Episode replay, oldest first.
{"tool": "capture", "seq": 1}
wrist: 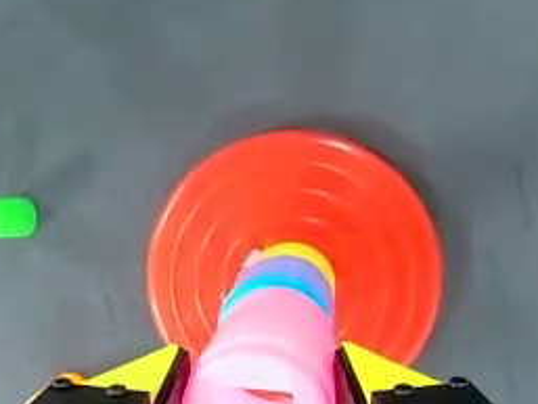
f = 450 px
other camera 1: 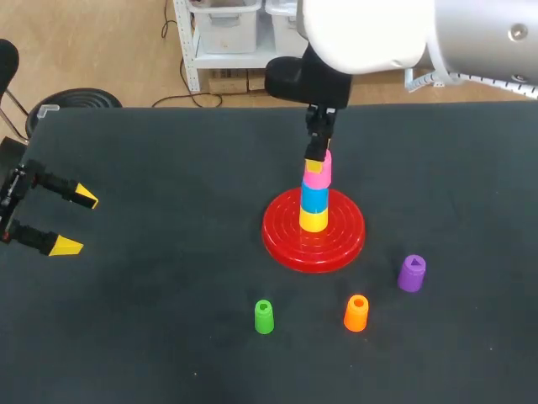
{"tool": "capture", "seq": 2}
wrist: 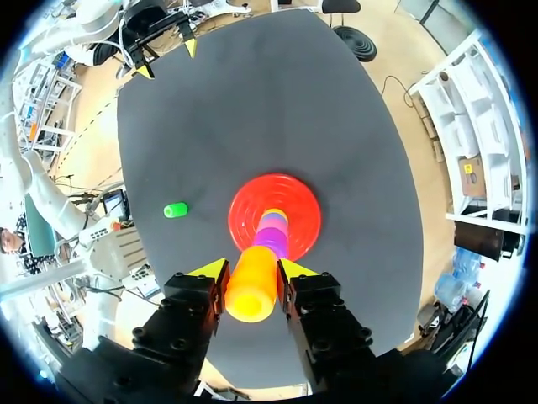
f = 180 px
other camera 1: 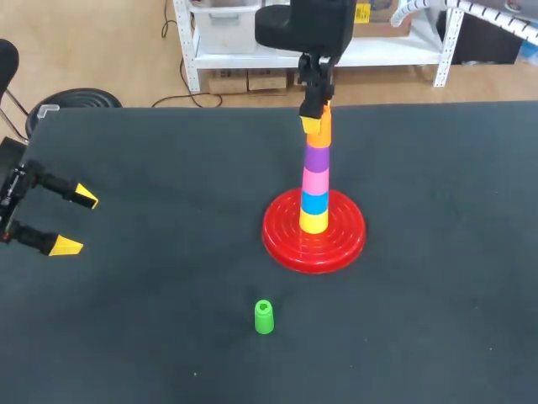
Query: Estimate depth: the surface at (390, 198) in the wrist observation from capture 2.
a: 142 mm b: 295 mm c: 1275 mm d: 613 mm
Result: b
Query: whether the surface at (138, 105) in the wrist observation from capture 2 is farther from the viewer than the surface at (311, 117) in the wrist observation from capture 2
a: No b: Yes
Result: b
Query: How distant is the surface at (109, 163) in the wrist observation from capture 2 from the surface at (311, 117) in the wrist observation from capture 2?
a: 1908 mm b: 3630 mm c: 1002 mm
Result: a
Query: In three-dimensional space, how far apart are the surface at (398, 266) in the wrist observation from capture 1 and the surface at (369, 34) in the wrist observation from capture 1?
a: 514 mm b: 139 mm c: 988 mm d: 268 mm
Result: b
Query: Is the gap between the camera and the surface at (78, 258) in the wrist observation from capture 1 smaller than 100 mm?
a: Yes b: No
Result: b
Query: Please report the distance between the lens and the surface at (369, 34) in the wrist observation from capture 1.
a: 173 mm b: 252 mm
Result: b
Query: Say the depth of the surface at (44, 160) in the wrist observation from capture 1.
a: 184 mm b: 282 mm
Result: b
